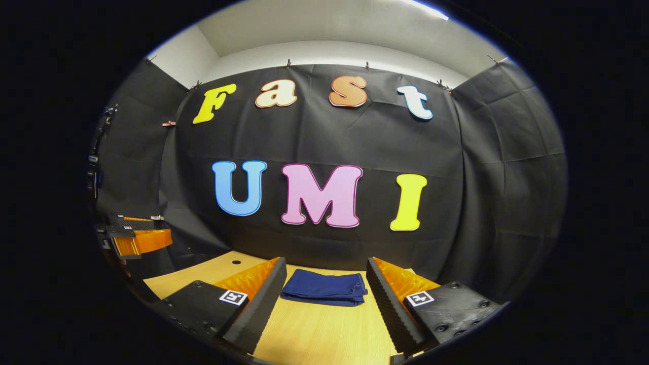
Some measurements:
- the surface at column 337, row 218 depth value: 28 inches
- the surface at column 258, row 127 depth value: 28 inches
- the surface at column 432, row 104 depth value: 27 inches
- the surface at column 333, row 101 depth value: 28 inches
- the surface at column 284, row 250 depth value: 30 inches
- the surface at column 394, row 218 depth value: 27 inches
